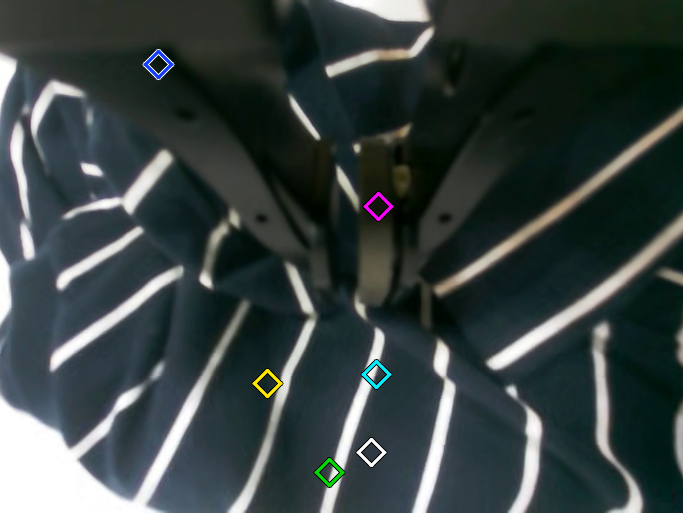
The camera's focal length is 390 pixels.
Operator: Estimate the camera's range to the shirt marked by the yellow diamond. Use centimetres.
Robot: approx. 11.5cm
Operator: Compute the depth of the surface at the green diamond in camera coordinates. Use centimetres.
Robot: approx. 11.0cm
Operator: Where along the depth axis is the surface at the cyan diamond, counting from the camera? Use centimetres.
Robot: approx. 11.3cm
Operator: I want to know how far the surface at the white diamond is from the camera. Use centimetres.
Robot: approx. 11.0cm
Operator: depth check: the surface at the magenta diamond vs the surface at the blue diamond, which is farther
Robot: the surface at the magenta diamond
